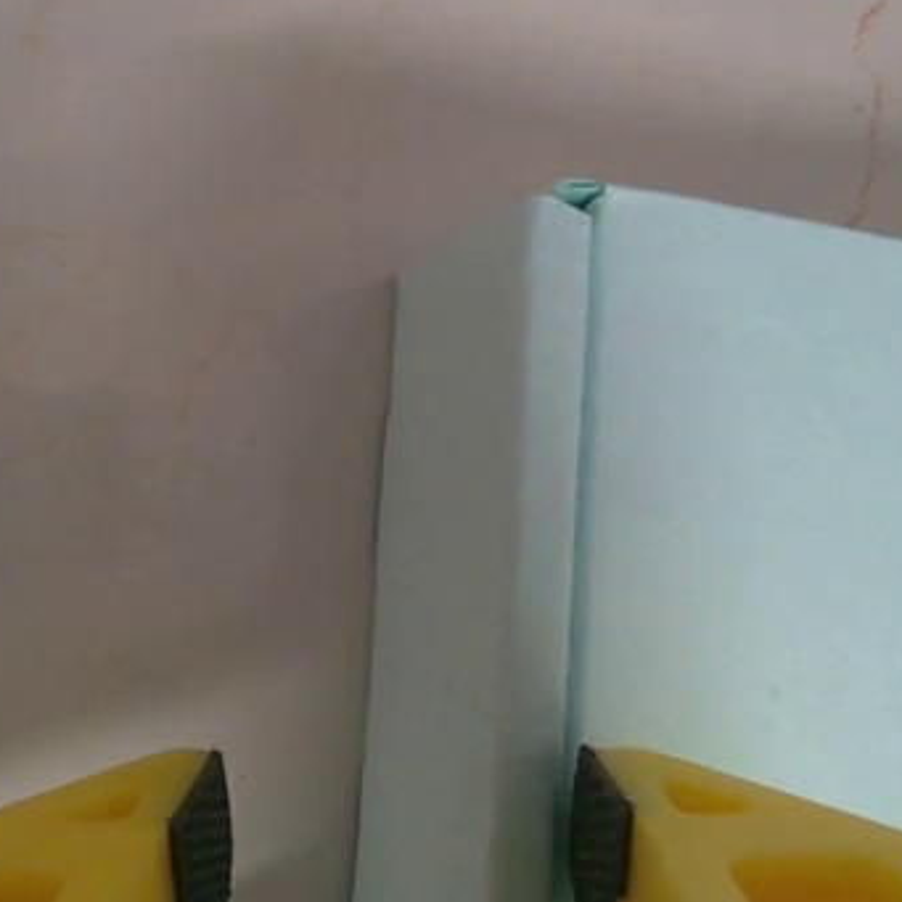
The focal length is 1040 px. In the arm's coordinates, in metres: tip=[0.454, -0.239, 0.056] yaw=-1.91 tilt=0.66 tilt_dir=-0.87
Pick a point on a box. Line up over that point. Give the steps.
Box: at (863, 575)
Going straight down, the gripper lands at: (297, 731)
Offset right in the image ≈ 0.047 m
Offset up in the image ≈ 0.019 m
Image right, in the arm's axes = (cos(yaw), sin(yaw)) = (cos(-1.91), sin(-1.91)) = (-0.333, -0.943)
Image up, in the arm's axes = (-sin(yaw), cos(yaw)) = (0.943, -0.333)
Move = offset right * image right + offset up * image up = 0.047 * (-0.333, -0.943) + 0.019 * (0.943, -0.333) = (0.002, -0.051) m
Target = tip + move = (0.454, -0.239) + (0.002, -0.051) = (0.456, -0.290) m
Length of the move = sqrt(0.002^2 + (-0.051)^2) = 0.051 m
Lined up before the move (within 0.02 m)? 0.051 >= 0.02, so no
